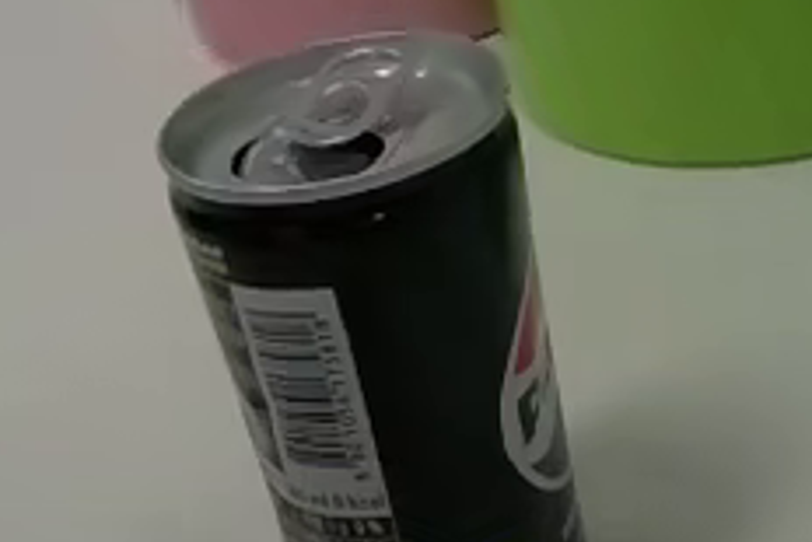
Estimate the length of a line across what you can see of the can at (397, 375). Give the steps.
Physical size ≈ 4.6 cm
Endpoints: (247, 413), (549, 338)
Apparent size = √((549 − 247)² + (413 − 338)²) = 311 px
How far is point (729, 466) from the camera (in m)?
0.28
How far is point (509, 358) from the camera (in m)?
0.20
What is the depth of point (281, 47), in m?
0.48
